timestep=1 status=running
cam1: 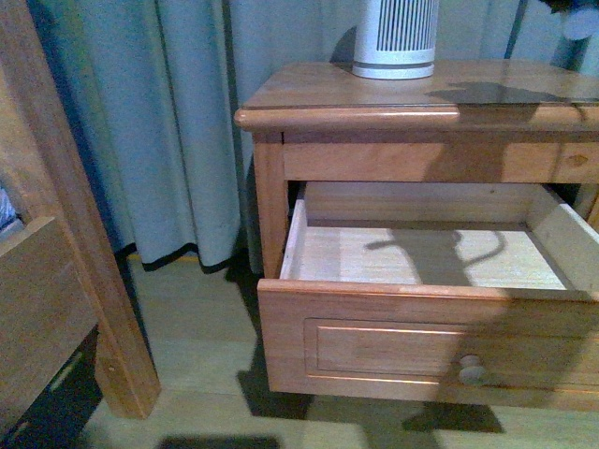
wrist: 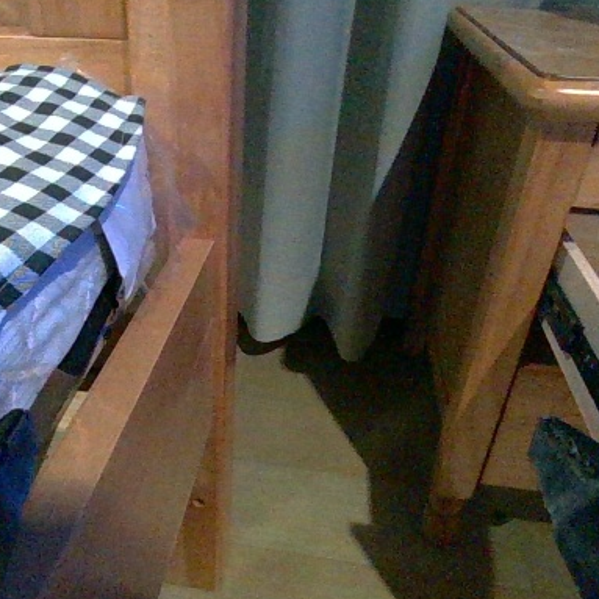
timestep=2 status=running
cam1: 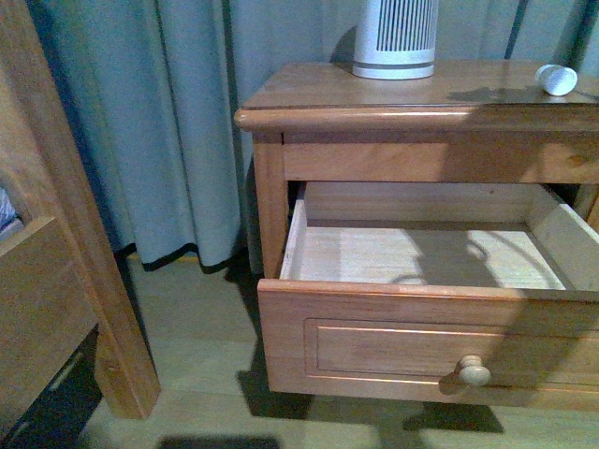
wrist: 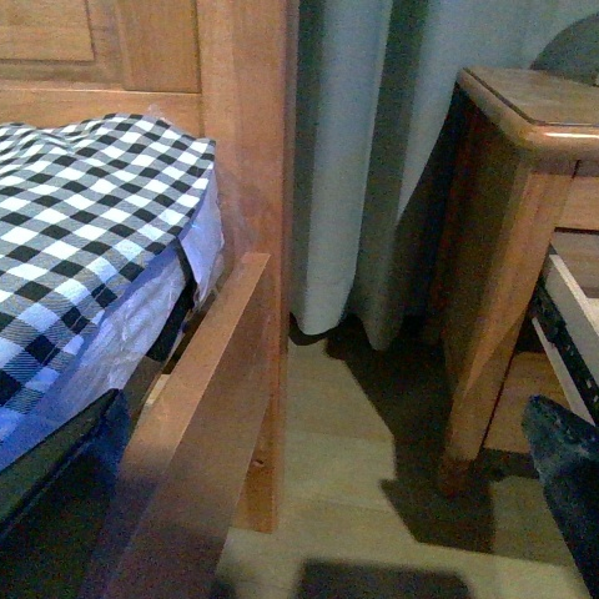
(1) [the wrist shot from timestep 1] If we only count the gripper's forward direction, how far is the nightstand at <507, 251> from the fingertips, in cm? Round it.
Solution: ~35 cm
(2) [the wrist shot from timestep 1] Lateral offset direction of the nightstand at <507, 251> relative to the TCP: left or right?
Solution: right
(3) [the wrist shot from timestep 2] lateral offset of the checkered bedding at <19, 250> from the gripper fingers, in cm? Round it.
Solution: 12 cm to the left
